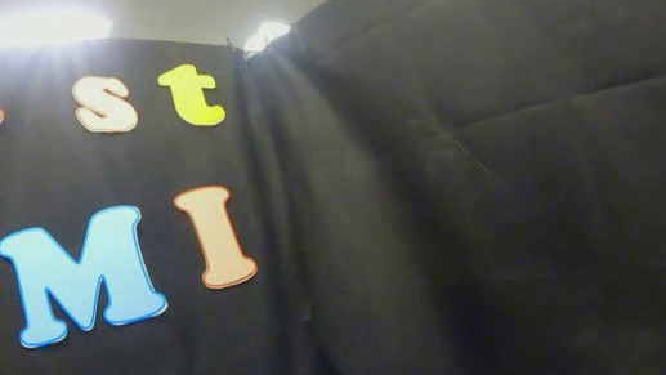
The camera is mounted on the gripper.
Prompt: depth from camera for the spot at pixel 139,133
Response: ~1044 millimetres.

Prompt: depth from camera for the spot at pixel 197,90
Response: ~1240 millimetres.

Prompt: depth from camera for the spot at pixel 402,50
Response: ~1144 millimetres.

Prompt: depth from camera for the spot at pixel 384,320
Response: ~972 millimetres.

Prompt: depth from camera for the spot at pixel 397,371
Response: ~914 millimetres.

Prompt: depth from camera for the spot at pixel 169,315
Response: ~854 millimetres.

